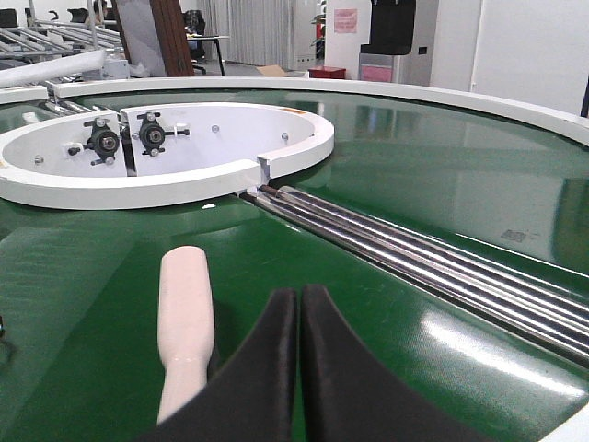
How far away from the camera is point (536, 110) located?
1.108 m

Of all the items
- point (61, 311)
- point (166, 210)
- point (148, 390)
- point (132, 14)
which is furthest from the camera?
point (132, 14)

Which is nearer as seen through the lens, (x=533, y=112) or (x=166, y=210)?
(x=166, y=210)

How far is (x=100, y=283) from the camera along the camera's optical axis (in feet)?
1.556

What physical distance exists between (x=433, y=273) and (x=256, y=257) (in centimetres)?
19.4

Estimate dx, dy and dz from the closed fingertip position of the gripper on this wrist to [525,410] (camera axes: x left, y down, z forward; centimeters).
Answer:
(-15.8, 11.0, 19.4)

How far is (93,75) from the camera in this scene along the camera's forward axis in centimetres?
196.3

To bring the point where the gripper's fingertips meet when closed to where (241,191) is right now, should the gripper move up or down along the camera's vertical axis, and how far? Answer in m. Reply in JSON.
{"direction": "up", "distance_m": 0.053}

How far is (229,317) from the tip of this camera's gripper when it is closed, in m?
0.308

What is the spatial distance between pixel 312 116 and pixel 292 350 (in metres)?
0.943

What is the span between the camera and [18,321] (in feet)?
1.350

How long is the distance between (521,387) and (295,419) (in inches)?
6.50

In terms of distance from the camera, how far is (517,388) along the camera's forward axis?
0.333 metres

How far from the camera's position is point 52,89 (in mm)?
1449

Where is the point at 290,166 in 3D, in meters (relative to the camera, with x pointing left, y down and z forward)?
(0.007, -0.066, 0.761)

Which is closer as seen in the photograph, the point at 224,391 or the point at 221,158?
the point at 224,391

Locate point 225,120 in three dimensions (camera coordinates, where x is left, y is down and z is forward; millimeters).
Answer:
(171, -213, 1133)

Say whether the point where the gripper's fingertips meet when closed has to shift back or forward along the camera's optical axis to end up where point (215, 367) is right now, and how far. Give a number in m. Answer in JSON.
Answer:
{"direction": "forward", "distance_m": 0.233}

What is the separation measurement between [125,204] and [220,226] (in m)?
0.136

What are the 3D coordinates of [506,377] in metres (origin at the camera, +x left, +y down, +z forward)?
(-0.158, 0.128, 0.344)

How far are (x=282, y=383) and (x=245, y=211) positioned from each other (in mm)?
572

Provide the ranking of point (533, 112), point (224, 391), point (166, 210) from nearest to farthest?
point (224, 391) < point (166, 210) < point (533, 112)

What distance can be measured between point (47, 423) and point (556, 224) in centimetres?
58.3

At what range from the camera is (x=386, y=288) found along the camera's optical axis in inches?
17.94

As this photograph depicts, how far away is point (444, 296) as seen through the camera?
0.442 m

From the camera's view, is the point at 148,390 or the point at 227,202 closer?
the point at 148,390

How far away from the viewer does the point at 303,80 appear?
5.469 ft
